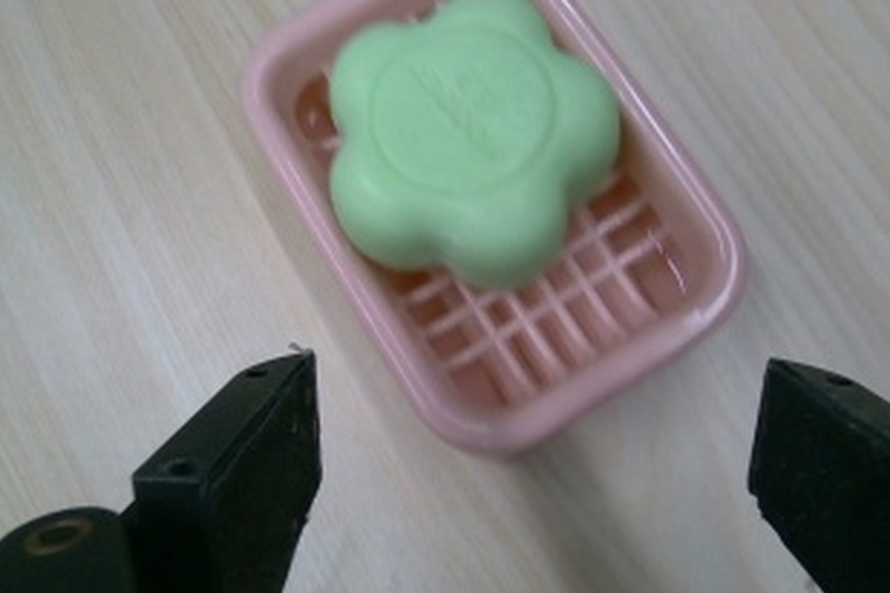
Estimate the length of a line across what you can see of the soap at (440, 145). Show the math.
True size ≈ 5.9 cm
Opposite edges: (338, 145), (617, 145)
Size in the image = 617 − 338 = 279 px
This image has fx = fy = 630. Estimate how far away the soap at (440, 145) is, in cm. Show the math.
Distance = focal length × true size / size in the image = 630 × 5.9 / 279 = 13.3 cm
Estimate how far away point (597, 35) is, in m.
0.151
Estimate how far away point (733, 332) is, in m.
0.170
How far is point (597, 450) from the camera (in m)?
0.168
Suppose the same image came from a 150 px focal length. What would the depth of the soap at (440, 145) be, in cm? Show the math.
Distance = focal length × true size / size in the image = 150 × 5.9 / 279 = 3.2 cm
